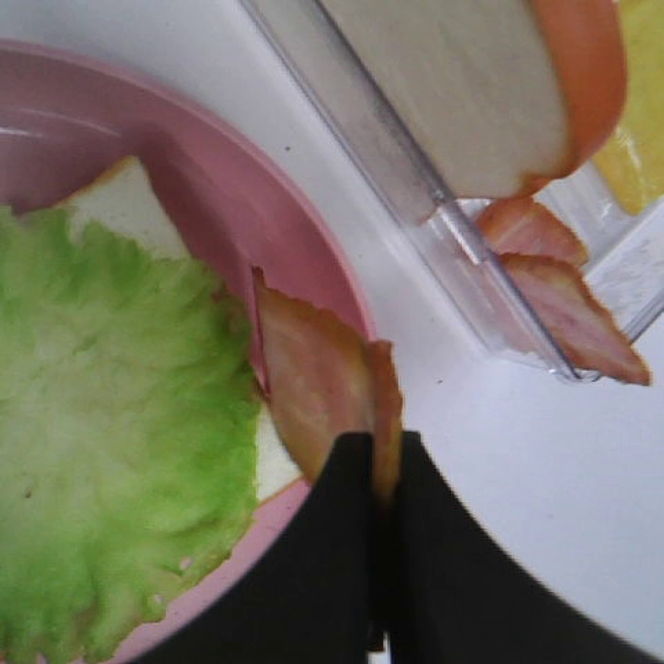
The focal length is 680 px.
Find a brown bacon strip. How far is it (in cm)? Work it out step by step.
Location: (587, 332)
Edges: (532, 256), (622, 381)
Apparent span = sqrt((622 - 532)^2 + (381 - 256)^2) = 154 px
Actual span: about 4.3 cm
Depth = focal length * actual span / apparent span = 680 * 4.3 / 154 = 19.0 cm
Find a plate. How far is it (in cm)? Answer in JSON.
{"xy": [33, 121], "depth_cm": 19.6}
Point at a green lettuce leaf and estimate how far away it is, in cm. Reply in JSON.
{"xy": [97, 404], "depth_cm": 18.7}
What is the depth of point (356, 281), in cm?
21.3
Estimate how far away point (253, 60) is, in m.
0.237
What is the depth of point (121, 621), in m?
0.184
